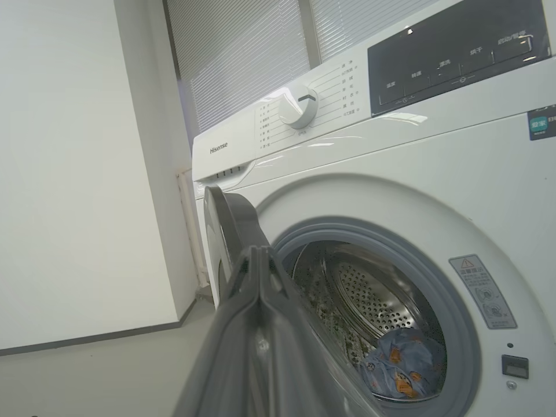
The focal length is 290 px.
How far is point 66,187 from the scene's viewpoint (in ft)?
4.820

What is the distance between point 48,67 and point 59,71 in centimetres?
5.5

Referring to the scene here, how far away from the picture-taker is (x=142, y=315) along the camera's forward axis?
160.0cm

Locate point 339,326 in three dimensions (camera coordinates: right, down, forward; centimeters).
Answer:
(14.5, 28.3, 69.2)

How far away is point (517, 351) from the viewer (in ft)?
0.911

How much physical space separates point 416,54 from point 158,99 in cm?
194.8

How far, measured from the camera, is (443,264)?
0.310m

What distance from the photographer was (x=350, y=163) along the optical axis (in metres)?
0.353

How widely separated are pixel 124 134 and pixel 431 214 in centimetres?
170.6

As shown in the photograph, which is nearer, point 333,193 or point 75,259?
point 333,193

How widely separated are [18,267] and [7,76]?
995 mm

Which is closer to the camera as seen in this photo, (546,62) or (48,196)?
(546,62)

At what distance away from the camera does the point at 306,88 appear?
1.286 ft

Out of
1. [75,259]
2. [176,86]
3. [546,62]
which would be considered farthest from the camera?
[176,86]

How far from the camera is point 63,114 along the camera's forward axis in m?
1.335

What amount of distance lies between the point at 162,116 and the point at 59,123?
68.0cm

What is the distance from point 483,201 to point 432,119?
0.092 m

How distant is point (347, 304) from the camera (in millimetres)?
727

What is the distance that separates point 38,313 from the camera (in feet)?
4.591

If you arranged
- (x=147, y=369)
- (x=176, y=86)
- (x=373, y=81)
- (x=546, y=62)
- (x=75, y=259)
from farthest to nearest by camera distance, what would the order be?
1. (x=176, y=86)
2. (x=75, y=259)
3. (x=147, y=369)
4. (x=373, y=81)
5. (x=546, y=62)

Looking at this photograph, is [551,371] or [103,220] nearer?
[551,371]

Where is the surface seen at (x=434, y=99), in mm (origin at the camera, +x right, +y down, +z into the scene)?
(156, -109, 296)

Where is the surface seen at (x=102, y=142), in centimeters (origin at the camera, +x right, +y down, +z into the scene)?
(-101.8, -38.3, 154.7)
